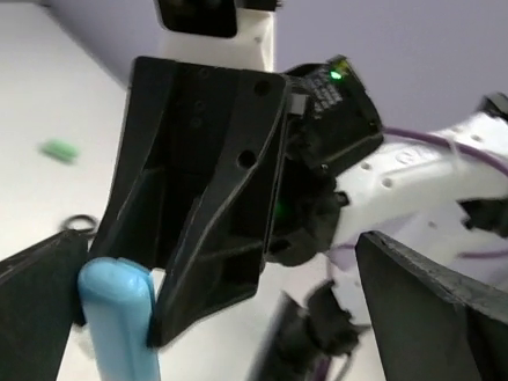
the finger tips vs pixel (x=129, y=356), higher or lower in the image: Higher.
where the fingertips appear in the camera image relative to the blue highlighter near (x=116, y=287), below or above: Above.
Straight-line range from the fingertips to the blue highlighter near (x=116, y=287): 3.7 cm.
